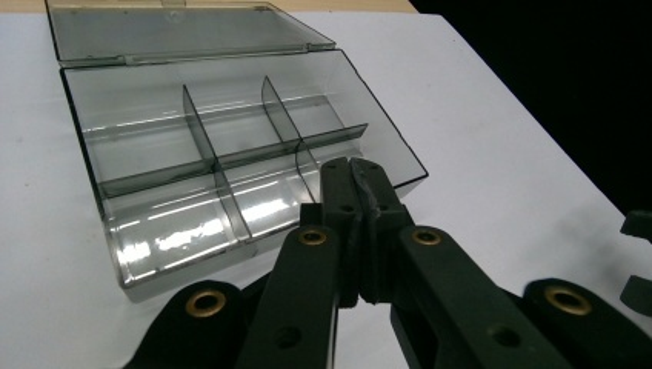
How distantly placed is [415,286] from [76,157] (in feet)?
0.683

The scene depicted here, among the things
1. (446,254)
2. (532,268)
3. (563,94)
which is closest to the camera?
(446,254)

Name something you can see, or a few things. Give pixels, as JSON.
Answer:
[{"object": "clear smoky plastic compartment box", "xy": [231, 145]}]

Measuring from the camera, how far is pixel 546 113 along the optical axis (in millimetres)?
446

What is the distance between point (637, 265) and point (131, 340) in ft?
1.398

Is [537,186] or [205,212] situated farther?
[537,186]

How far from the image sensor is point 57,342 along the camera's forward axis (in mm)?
148

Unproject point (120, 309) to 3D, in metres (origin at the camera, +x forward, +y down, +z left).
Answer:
(0.162, 0.062, 0.100)

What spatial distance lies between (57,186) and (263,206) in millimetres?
113

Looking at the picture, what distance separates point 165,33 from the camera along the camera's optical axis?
0.767 feet

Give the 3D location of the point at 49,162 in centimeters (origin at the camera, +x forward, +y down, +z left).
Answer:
(18.6, -1.2, 15.5)

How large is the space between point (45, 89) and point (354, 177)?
0.217 metres

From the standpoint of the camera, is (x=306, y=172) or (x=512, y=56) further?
(x=512, y=56)

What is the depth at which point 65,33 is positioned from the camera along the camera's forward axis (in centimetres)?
21.2

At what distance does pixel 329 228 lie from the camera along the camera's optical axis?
80 millimetres

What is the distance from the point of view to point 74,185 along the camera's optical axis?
0.184 meters

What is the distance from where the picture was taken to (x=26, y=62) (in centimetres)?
21.3

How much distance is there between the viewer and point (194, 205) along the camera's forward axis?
0.653 ft
